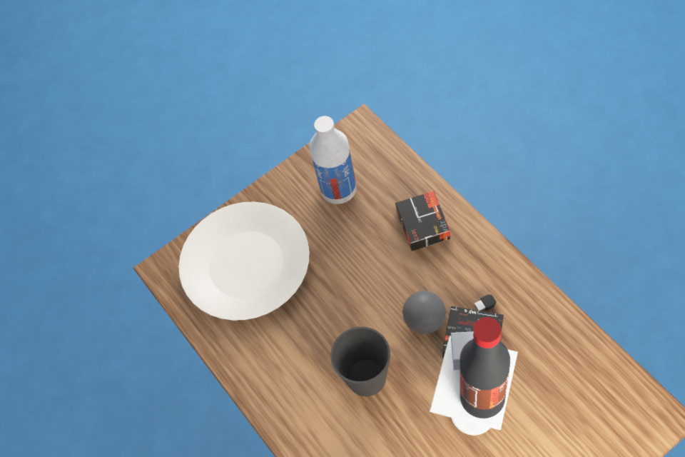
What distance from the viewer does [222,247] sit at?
4.910ft

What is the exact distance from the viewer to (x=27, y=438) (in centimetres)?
216.7

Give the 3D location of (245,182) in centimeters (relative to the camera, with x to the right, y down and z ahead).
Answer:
(-27.0, -12.8, 245.7)

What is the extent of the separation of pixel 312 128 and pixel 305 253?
1118 mm

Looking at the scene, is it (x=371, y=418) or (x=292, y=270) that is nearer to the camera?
(x=371, y=418)

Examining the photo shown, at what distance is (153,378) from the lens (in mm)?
2204

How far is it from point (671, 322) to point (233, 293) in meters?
1.180

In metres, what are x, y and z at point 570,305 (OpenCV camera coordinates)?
(0.355, 0.121, 1.378)

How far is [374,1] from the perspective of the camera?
107.28 inches

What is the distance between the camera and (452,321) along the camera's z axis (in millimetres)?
1359

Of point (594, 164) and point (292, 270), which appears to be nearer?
point (292, 270)

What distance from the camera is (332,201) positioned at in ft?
4.956

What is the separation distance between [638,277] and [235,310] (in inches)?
46.52

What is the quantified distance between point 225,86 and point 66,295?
0.765m

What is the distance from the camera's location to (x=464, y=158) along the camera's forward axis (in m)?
2.412

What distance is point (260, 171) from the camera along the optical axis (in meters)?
2.469

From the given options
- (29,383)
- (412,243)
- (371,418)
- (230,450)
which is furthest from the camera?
(29,383)
